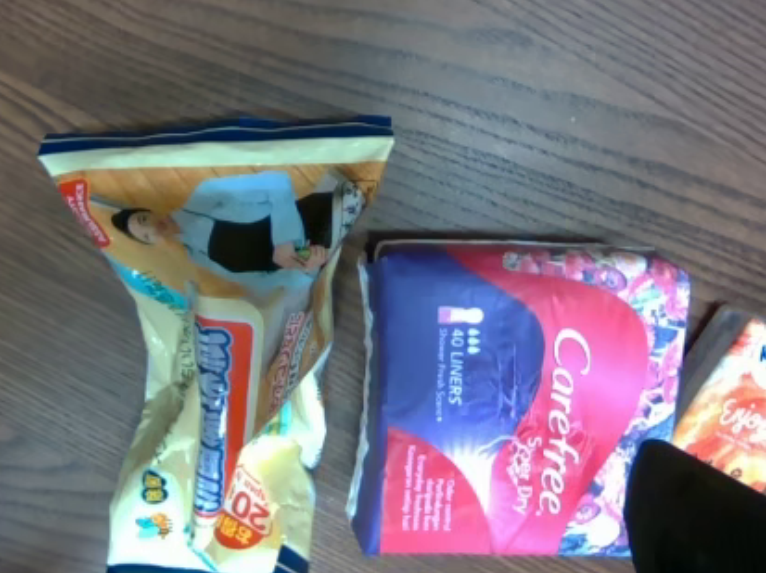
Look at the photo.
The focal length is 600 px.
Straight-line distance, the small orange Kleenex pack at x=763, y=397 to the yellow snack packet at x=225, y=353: twenty-four centimetres.
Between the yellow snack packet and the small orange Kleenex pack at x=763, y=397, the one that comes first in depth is the yellow snack packet.
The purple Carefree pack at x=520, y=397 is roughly twelve centimetres across.
